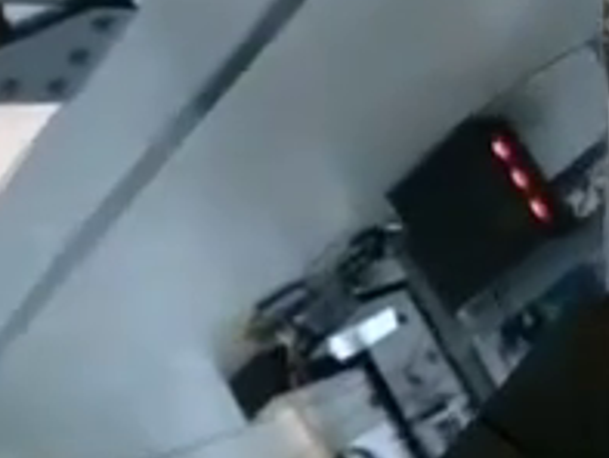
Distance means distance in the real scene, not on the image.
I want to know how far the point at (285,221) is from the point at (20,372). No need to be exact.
0.9 m
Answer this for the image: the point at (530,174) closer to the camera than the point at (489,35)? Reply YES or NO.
NO
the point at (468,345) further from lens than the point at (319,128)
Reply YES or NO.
YES
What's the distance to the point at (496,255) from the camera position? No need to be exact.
3.2 m
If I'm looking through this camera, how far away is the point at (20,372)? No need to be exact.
3.2 m
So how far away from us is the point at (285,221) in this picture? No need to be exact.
3.2 m
